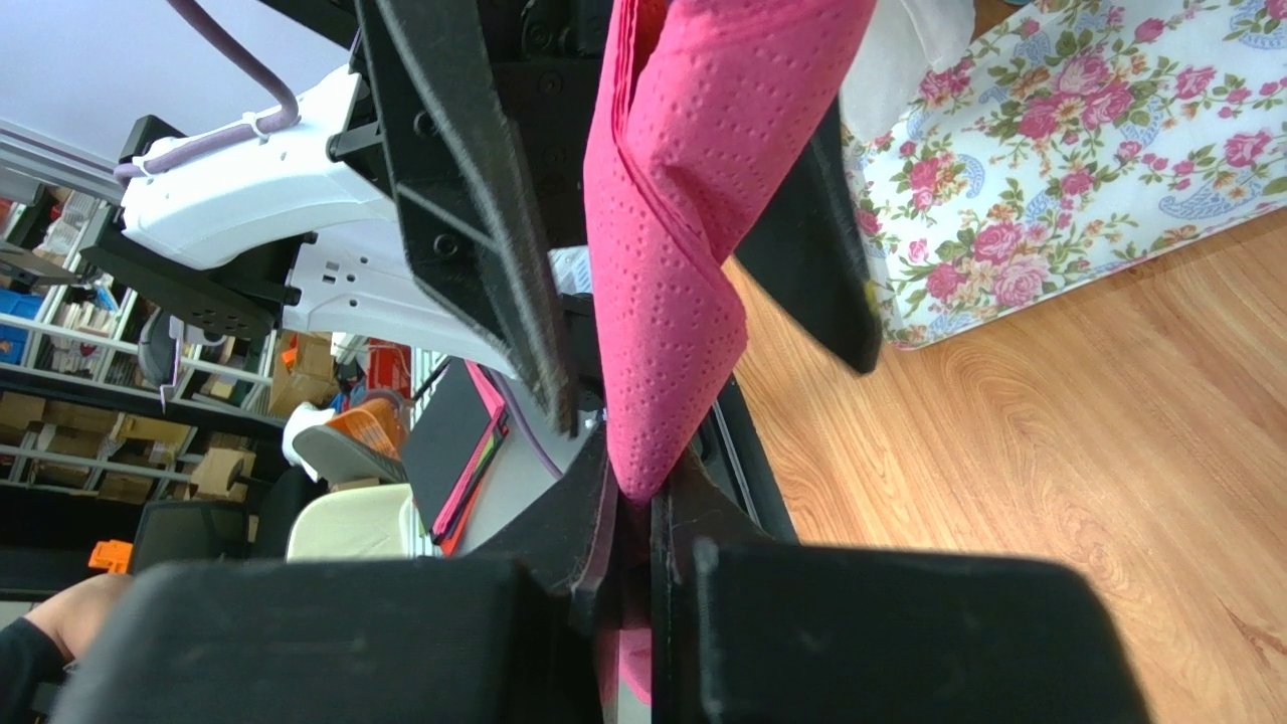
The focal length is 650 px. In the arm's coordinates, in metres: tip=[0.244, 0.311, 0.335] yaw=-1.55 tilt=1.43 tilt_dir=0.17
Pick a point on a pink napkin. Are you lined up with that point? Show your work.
Pink napkin: pixel (726, 68)
Spot straight below the gripper: (1070, 585)
Gap right in the image ≈ 0.073 m (as if seen from straight overhead; perspective puts the point's pixel left of the landing spot)
Gap up in the image ≈ 0.008 m
Image right, in the arm's axes = (cos(yaw), sin(yaw)) = (cos(-1.55), sin(-1.55)) = (0.021, -1.000)
Image up, in the arm's axes = (-sin(yaw), cos(yaw)) = (1.000, 0.021)
Move = gap right · image right + gap up · image up = 0.073 · (0.021, -1.000) + 0.008 · (1.000, 0.021) = (0.010, -0.073) m
Goal = tip + move = (0.244, 0.311) + (0.010, -0.073) = (0.254, 0.238) m
Length of the move = √(0.010² + (-0.073)²) = 0.074 m
Lined up (within 0.02 m)? 0.074 ≥ 0.02, so no
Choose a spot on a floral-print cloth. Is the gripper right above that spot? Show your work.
Floral-print cloth: pixel (1079, 152)
Spot straight below the gripper: (1070, 585)
Gap right in the image ≈ 0.078 m
Gap up in the image ≈ 0.248 m
Image right, in the arm's axes = (cos(yaw), sin(yaw)) = (cos(-1.55), sin(-1.55)) = (0.021, -1.000)
Image up, in the arm's axes = (-sin(yaw), cos(yaw)) = (1.000, 0.021)
Move = gap right · image right + gap up · image up = 0.078 · (0.021, -1.000) + 0.248 · (1.000, 0.021) = (0.250, -0.073) m
Goal = tip + move = (0.244, 0.311) + (0.250, -0.073) = (0.494, 0.238) m
Length of the move = √(0.250² + (-0.073)²) = 0.260 m
Lined up (within 0.02 m)? 0.260 ≥ 0.02, so no
